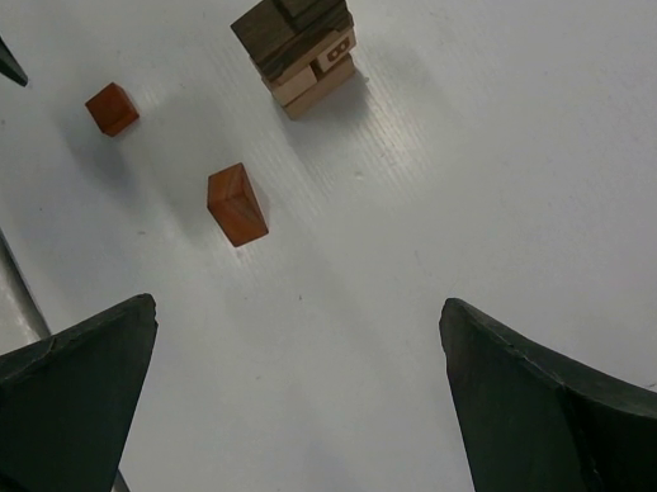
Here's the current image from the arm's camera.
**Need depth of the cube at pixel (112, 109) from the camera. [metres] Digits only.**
0.384

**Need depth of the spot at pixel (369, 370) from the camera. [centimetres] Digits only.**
36.1

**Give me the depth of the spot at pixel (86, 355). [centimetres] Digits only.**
10.4

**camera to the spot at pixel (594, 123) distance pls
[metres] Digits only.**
0.345

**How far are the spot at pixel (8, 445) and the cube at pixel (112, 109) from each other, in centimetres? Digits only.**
35.6

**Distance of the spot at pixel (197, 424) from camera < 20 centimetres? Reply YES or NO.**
NO

